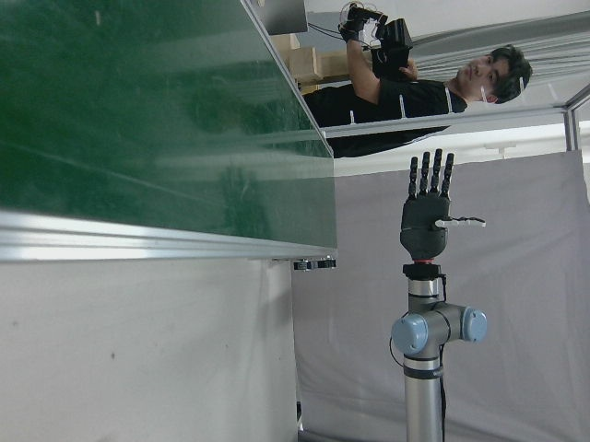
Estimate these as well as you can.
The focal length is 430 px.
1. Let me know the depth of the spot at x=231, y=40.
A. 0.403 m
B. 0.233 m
A
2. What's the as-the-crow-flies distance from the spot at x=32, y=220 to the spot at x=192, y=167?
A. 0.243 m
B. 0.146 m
B
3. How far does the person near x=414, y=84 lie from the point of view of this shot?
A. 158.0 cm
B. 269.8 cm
A
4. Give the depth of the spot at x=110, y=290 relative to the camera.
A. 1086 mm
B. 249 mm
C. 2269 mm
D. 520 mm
D
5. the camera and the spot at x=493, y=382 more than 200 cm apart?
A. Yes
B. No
B
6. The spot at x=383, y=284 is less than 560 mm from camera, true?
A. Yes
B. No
B
